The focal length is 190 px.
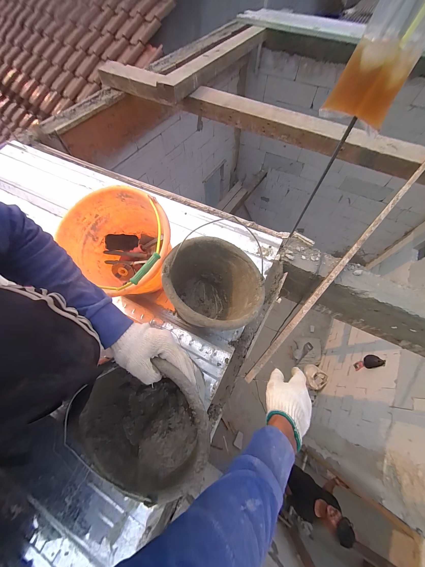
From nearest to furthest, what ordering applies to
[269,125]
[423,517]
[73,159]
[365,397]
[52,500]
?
[52,500]
[73,159]
[269,125]
[423,517]
[365,397]

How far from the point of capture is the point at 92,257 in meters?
0.59

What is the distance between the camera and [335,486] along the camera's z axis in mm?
1883

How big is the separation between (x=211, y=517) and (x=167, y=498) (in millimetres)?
168

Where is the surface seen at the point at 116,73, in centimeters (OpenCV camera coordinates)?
(-60.9, -132.6, 122.1)

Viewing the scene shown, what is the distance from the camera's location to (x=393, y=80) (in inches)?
10.76

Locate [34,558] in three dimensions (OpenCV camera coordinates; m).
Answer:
(-0.377, 0.583, 0.409)

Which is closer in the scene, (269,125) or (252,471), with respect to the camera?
(252,471)

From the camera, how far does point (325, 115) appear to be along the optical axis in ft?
1.18

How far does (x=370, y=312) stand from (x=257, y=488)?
695 mm

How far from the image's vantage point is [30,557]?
40.8cm

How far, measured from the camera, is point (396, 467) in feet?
4.92

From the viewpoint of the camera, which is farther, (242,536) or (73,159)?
(73,159)

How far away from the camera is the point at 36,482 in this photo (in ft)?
1.32

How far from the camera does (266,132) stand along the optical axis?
1.13 metres

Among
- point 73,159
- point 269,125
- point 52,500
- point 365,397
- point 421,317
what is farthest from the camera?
point 365,397

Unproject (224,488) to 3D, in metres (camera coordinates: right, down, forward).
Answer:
(0.015, 0.262, 0.246)

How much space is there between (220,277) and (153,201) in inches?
11.35

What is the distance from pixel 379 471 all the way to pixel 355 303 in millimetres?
1933

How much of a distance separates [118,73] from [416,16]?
163.6 cm

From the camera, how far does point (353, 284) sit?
66.3 cm

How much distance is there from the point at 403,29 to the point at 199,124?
2.19 m

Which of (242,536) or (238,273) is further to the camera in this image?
(238,273)
